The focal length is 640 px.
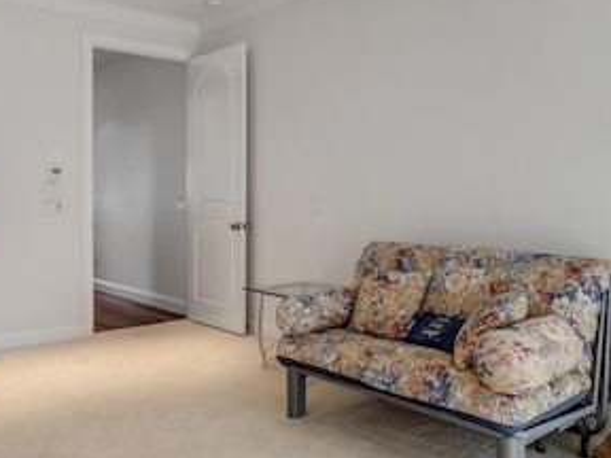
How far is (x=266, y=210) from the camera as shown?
5.13 metres

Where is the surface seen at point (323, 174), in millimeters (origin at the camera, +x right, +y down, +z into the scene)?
(139, -391, 4566)

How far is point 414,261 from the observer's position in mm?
3476

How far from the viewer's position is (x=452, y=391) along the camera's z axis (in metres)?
2.52

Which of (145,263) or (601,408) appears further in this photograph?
(145,263)

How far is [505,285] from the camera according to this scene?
3009mm

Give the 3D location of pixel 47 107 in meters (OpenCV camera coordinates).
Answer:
(-1.98, -0.95, 5.06)

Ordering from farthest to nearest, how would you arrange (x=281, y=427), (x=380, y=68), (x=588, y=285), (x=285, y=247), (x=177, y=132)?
(x=177, y=132), (x=285, y=247), (x=380, y=68), (x=281, y=427), (x=588, y=285)

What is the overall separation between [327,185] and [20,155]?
2.36 metres

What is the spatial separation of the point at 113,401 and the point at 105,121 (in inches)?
185

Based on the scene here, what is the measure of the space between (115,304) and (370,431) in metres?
4.43

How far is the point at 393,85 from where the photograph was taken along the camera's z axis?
3973 millimetres

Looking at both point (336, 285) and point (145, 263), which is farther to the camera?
point (145, 263)

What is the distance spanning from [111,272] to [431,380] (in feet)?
19.1

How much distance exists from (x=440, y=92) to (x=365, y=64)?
68cm

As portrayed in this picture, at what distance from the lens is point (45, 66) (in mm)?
5034

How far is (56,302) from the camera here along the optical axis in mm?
5198

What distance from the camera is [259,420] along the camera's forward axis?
334 cm

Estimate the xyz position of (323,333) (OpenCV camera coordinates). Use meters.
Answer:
(0.10, 0.53, 3.30)

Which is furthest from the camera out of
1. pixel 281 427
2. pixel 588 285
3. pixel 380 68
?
pixel 380 68

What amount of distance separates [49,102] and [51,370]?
2058 mm

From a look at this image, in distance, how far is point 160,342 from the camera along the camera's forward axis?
5.10 m

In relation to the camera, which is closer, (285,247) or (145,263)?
(285,247)
